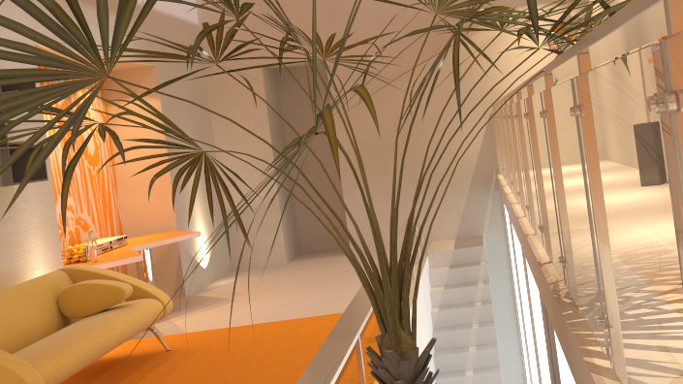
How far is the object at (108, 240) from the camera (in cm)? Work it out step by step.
Opposite edges: (92, 240), (127, 238)
Real span ≈ 34.2 cm
Span in pixels = √((127 − 92)² + (240 − 238)²) = 35 px
Focal length ≈ 860 px
Distance from the camera = focal length × real span ÷ span in pixels = 860 × 34.2 ÷ 35 = 840.3 cm
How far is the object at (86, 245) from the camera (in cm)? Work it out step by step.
Opposite edges: (73, 246), (111, 246)
Real span ≈ 35.6 cm
Span in pixels = 111 − 73 = 38 px
Distance from the camera = focal length × real span ÷ span in pixels = 860 × 35.6 ÷ 38 = 805.7 cm
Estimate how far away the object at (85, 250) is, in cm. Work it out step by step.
Opposite edges: (72, 253), (112, 249)
Real span ≈ 38.2 cm
Span in pixels = √((112 − 72)² + (253 − 249)²) = 40 px
Distance from the camera = focal length × real span ÷ span in pixels = 860 × 38.2 ÷ 40 = 821.3 cm
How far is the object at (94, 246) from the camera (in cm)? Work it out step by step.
Opposite edges: (91, 228), (92, 264)
Real span ≈ 31.0 cm
Span in pixels = √((92 − 91)² + (264 − 228)²) = 36 px
Distance from the camera = focal length × real span ÷ span in pixels = 860 × 31.0 ÷ 36 = 740.6 cm
